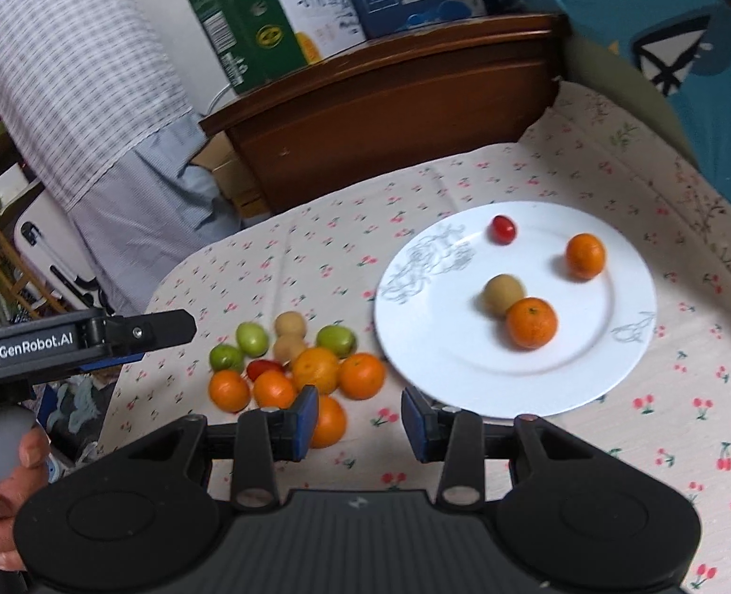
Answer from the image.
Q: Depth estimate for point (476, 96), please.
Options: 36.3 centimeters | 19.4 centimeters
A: 36.3 centimeters
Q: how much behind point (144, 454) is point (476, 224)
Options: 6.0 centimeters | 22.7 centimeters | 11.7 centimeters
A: 22.7 centimeters
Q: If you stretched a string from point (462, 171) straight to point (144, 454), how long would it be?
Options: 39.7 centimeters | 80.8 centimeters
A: 39.7 centimeters
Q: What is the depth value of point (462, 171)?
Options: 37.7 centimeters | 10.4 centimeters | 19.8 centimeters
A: 37.7 centimeters
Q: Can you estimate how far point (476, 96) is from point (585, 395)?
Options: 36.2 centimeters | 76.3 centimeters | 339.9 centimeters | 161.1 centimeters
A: 36.2 centimeters
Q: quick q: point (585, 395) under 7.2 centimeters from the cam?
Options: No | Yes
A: No
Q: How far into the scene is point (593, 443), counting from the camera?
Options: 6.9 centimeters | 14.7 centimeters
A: 14.7 centimeters
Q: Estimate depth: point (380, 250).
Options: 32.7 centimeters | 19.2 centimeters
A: 32.7 centimeters
